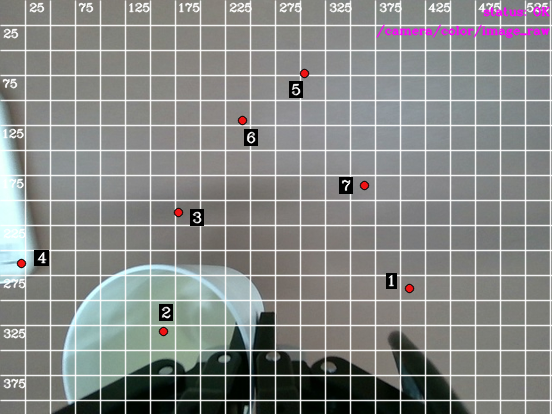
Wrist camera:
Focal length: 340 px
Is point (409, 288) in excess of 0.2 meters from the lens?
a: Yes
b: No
a
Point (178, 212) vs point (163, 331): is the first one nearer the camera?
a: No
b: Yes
a
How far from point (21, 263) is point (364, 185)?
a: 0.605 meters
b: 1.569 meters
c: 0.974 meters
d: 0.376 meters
d
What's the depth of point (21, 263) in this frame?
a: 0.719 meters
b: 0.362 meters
b
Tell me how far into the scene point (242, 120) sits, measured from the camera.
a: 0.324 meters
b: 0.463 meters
a
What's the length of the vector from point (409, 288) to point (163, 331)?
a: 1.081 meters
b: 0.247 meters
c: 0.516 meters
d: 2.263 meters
b
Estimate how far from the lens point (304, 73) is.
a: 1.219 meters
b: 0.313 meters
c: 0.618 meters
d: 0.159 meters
b
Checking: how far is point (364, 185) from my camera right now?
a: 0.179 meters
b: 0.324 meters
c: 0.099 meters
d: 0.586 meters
b
